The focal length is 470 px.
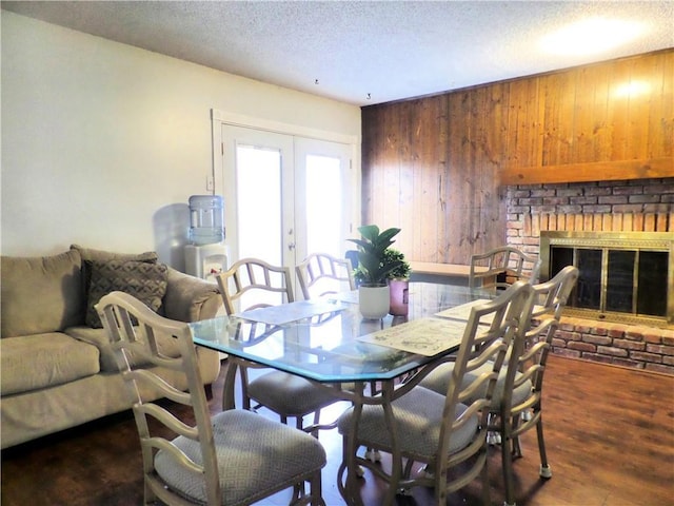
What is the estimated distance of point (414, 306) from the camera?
229cm

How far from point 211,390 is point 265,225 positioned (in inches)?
64.1

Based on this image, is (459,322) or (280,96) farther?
(280,96)

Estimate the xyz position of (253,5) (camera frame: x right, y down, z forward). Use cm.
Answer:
(-47, -137, 264)

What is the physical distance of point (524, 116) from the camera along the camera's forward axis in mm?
4160

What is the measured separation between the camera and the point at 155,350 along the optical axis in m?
1.23

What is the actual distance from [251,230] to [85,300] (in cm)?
153

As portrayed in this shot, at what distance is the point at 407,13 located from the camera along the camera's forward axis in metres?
2.75

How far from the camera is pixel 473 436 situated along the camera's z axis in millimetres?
1642

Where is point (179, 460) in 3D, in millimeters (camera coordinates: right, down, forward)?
(-418, 550, 1262)

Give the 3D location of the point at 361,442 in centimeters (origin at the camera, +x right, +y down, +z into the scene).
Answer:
(9, 65, 163)

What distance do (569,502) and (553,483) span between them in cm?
14

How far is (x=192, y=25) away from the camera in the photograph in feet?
9.57

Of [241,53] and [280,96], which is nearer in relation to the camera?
[241,53]

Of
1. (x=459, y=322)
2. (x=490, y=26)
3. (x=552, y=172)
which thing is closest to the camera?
(x=459, y=322)

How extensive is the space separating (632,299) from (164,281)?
11.4 ft

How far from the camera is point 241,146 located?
13.2 ft

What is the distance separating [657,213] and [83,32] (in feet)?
13.8

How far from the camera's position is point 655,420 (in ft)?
8.68

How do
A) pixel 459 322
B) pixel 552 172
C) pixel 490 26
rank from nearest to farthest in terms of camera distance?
pixel 459 322 → pixel 490 26 → pixel 552 172

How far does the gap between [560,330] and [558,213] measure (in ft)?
3.17

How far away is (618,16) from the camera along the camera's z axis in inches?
112
